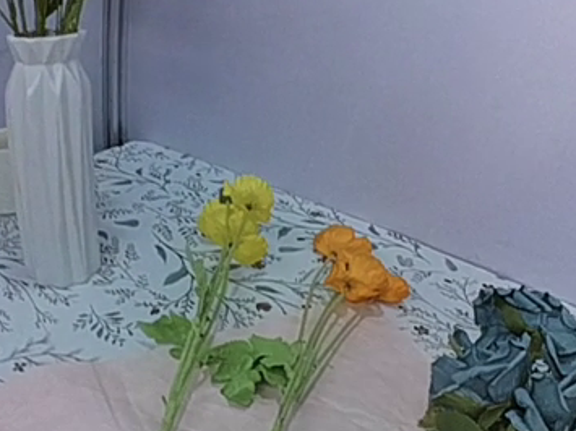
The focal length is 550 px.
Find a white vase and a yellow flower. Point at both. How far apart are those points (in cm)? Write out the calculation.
White vase: pixel (47, 89), depth: about 40.6 cm
Yellow flower: pixel (249, 192), depth: about 51.4 cm
Difference in the image plane: about 17.7 cm
Depth difference = 51.4 - 40.6 = 10.8 cm
Straight-line distance = sqrt(difference in the image plane^2 + depth difference^2) = sqrt(17.7^2 + 10.8^2) = 20.7 cm
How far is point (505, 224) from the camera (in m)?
0.595
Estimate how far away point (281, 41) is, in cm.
65.8
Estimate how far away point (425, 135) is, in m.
0.607
